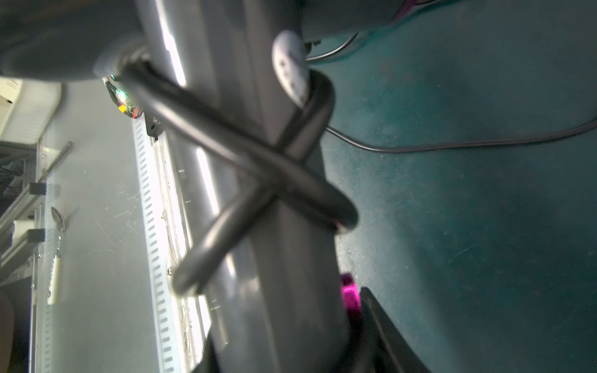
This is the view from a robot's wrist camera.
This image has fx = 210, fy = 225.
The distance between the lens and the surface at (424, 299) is 16 centimeters.
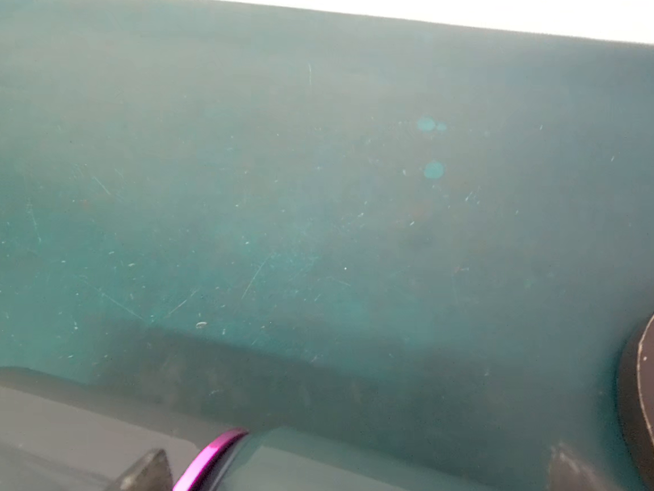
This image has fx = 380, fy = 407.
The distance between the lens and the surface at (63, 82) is 37 centimeters.
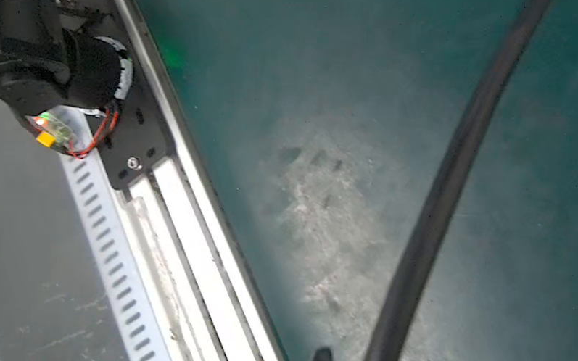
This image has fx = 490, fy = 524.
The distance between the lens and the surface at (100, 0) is 50 centimeters.
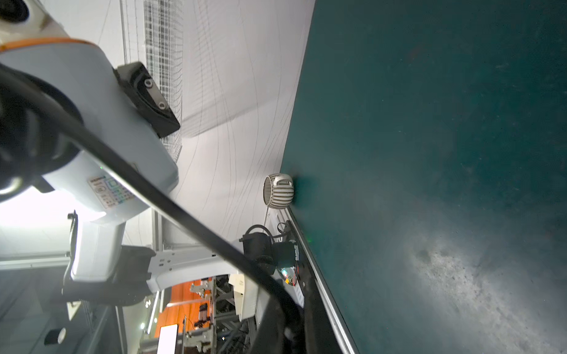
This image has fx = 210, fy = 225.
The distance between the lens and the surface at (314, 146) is 53 centimeters.
